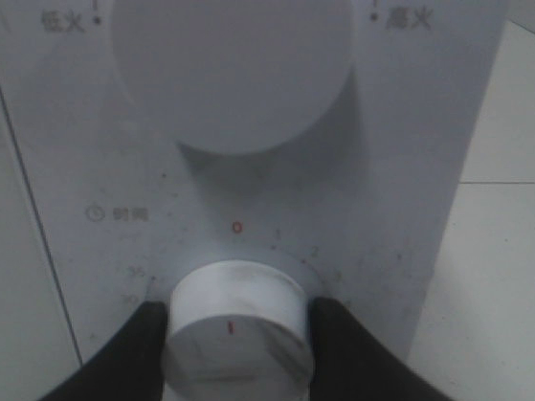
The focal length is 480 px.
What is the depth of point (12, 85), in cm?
9.5
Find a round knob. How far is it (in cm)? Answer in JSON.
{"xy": [230, 76], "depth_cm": 7.5}
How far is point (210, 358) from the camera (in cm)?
11.1
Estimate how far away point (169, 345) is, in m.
0.110
